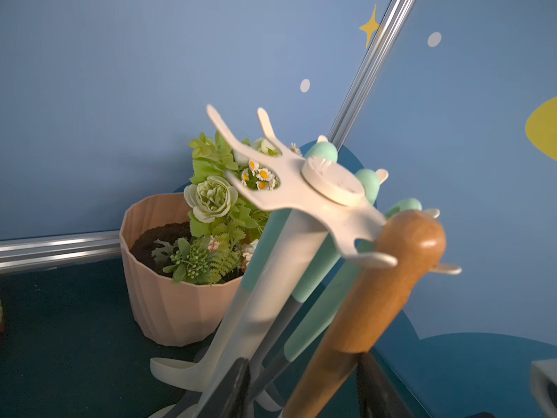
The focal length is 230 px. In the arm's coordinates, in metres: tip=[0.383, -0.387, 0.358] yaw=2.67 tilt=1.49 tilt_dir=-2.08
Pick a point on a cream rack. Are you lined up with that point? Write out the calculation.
Cream rack: pixel (332, 185)
Going straight down, the gripper lands at: (303, 360)
Offset right in the image ≈ -0.015 m (measured in the arm's xy plane; from this camera angle, the point appears right of the landing spot)
Offset up in the image ≈ 0.030 m
Image right, in the arm's axes = (cos(yaw), sin(yaw)) = (cos(2.67), sin(2.67)) = (-0.891, 0.454)
Image up, in the arm's axes = (-sin(yaw), cos(yaw)) = (-0.454, -0.891)
Move = offset right × image right + offset up × image up = -0.015 × (-0.891, 0.454) + 0.030 × (-0.454, -0.891) = (0.000, -0.034) m
Goal = tip + move = (0.383, -0.387) + (0.000, -0.034) = (0.383, -0.421) m
Distance to move = √(0.000² + (-0.034)²) = 0.034 m
Lined up (within 0.02 m)? 0.034 ≥ 0.02, so no
